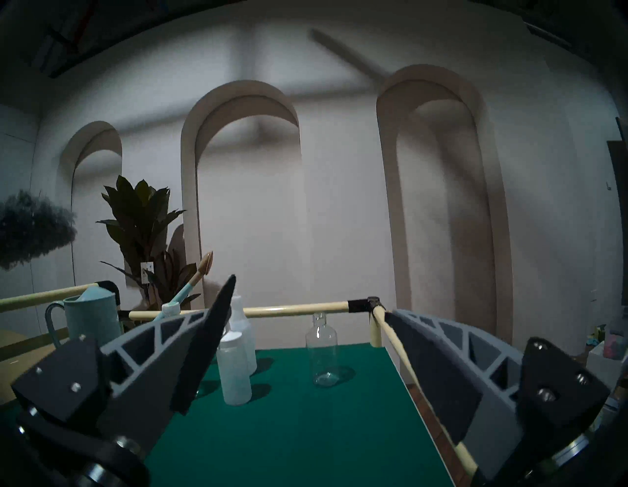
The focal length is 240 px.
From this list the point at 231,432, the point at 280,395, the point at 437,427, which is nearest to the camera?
the point at 231,432

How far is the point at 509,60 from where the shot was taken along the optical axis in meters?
1.40

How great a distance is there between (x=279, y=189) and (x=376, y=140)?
71.3cm

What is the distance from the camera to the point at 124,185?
1.16m

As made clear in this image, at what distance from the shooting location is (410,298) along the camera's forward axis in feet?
5.27

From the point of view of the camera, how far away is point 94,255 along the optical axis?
1.72 m

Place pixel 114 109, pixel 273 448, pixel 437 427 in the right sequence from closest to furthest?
pixel 273 448, pixel 437 427, pixel 114 109

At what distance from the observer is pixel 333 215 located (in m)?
1.46

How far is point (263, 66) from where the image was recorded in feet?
4.88

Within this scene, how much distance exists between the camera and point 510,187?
1.39 m

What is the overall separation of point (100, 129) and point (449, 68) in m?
2.76

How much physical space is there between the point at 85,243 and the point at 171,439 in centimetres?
223.6

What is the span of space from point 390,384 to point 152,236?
4.855 feet

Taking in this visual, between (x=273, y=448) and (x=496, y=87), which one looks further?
(x=496, y=87)

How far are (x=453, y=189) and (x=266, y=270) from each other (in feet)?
4.71

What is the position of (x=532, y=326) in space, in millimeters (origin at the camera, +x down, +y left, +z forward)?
(558, -1503, 1347)

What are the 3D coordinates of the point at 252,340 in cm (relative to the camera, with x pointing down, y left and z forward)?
(21.4, 12.9, 51.7)

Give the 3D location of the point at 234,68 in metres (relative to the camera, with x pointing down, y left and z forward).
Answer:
(-1.205, 0.520, 1.496)

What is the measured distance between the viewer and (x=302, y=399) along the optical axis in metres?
0.40

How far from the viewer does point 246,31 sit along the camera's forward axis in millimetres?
1499

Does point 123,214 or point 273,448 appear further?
point 123,214

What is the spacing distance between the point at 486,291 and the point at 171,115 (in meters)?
2.54

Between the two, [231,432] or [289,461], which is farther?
[231,432]
